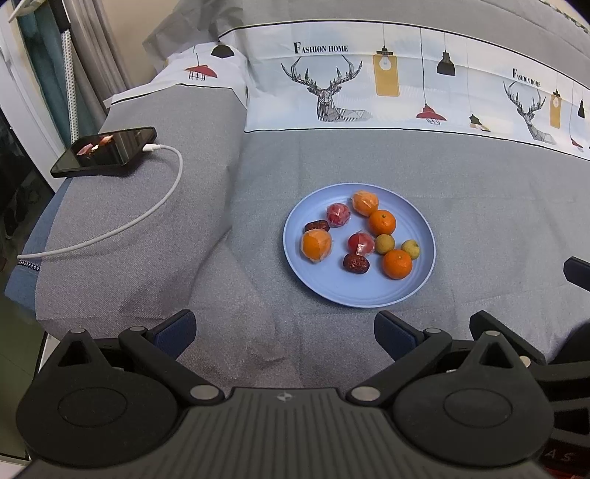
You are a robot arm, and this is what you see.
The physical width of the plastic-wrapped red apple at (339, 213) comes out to 3 centimetres.
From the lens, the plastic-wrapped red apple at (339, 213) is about 35 centimetres away.
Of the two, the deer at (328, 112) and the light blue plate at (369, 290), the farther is the deer.
